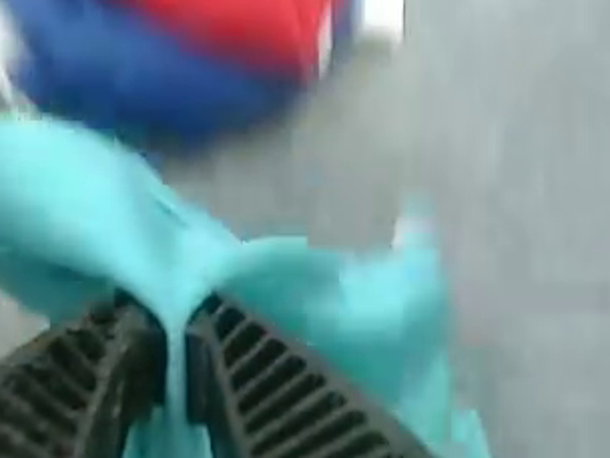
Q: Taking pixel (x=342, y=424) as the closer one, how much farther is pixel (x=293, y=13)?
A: approximately 26.0 centimeters
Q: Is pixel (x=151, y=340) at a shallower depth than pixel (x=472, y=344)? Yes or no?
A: yes
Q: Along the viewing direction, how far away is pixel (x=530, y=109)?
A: approximately 40.6 centimeters
